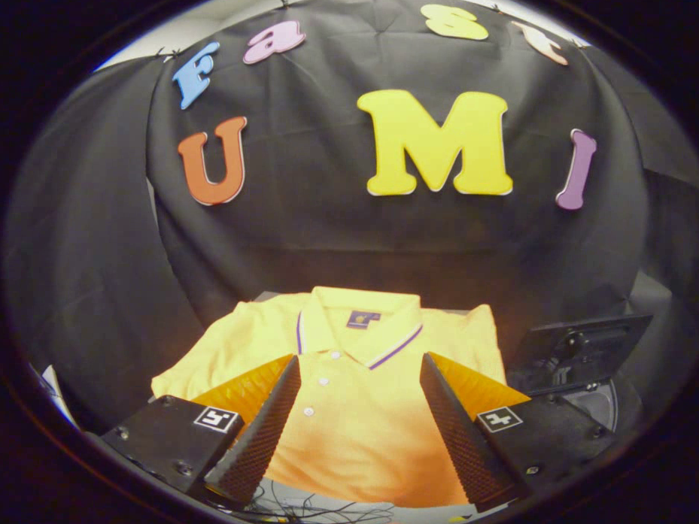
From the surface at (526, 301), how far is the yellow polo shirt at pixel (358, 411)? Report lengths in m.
0.776

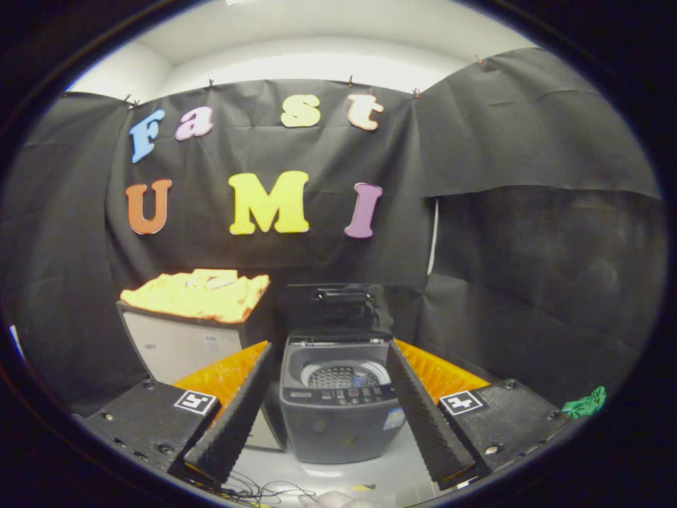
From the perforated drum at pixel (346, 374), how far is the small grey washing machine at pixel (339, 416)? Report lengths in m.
0.258

